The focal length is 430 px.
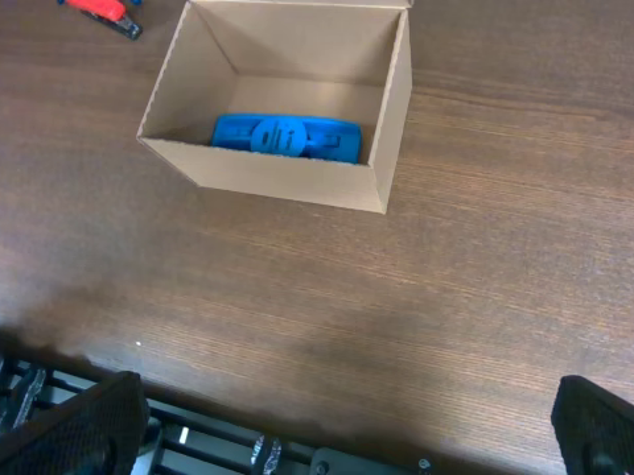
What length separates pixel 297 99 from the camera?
44.3cm

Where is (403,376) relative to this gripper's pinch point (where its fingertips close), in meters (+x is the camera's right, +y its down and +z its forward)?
(0.064, 0.080, 0.252)

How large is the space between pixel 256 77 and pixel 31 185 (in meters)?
0.277

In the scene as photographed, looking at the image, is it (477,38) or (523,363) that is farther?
(477,38)

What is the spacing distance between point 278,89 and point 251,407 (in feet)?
1.023

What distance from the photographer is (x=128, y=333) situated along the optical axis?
0.418m

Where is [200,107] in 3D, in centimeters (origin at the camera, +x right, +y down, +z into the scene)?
(-10.9, -12.3, 41.3)

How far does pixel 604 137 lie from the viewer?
35.7 centimetres

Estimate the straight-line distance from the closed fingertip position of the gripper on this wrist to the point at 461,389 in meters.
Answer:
0.276

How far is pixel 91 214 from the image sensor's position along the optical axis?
466 millimetres

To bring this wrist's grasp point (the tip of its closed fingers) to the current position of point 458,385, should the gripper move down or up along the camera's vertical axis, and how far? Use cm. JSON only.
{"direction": "down", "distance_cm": 8.5}

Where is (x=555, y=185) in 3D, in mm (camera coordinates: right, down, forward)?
(208, -46, 357)

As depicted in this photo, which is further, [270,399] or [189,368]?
[189,368]

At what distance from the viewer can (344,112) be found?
1.397 feet

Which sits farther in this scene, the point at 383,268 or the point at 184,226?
the point at 184,226

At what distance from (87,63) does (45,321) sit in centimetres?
30.0

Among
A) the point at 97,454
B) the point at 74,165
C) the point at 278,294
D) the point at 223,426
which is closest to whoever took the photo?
the point at 97,454

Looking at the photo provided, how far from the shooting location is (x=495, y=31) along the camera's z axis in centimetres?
41.0

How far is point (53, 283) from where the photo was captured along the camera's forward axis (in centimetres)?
45.4

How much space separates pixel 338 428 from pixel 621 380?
22.3 centimetres

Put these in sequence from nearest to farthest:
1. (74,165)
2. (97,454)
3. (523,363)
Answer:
(97,454), (523,363), (74,165)

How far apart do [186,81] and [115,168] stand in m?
0.147

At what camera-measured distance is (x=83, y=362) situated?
16.59 inches

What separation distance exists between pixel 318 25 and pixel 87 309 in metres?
0.345

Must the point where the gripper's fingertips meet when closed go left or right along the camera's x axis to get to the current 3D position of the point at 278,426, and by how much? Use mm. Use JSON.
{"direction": "left", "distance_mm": 39}

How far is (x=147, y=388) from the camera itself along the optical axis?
399mm

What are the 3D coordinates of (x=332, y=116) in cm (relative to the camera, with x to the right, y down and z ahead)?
(1.6, -12.1, 42.8)
